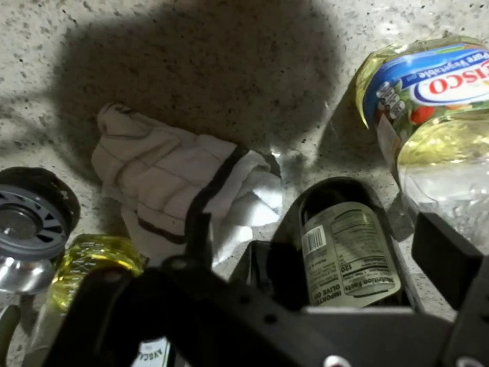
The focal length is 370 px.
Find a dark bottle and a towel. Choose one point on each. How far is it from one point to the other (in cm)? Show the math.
Dark bottle: at (355, 279), depth ≈ 29.8 cm
Towel: at (176, 174), depth ≈ 31.2 cm
Gap in the image plane ≈ 16.8 cm
Depth gap = 31.2 − 29.8 = 1.4 cm
Total distance = √(gap in the image plane² + depth gap²) = √(16.8² + 1.4²) = 16.9 cm
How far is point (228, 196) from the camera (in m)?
0.316
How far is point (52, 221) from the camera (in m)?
0.341
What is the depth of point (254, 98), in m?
0.327
